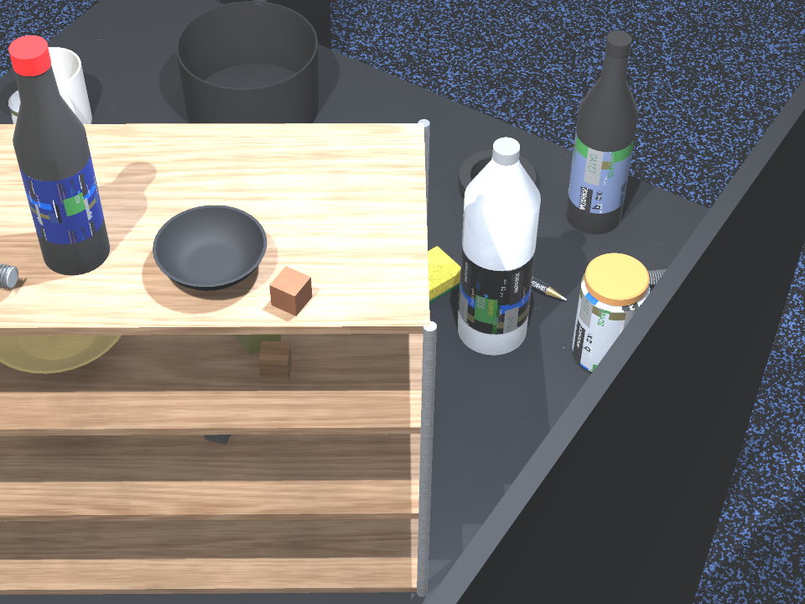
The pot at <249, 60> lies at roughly 2.17 m from the camera.
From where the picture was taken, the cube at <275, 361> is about 1.36 m away.
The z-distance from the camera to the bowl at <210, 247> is 1.29 m.
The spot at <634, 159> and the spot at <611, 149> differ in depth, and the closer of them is the spot at <611, 149>.
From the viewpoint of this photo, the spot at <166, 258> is 1.27 m away.
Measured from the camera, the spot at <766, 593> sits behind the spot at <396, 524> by 1.03 m.
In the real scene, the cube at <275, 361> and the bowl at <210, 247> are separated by 0.14 m, point to point.
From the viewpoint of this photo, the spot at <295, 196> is 1.34 m away.
